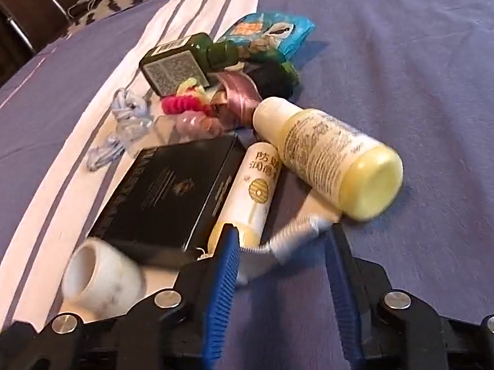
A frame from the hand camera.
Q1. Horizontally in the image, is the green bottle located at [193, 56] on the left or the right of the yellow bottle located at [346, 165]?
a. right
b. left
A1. b

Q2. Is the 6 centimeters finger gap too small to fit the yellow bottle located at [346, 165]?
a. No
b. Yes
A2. a

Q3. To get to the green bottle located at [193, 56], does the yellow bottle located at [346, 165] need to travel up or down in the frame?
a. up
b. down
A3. a

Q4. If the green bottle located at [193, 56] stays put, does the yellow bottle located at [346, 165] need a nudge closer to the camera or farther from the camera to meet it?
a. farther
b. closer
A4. a

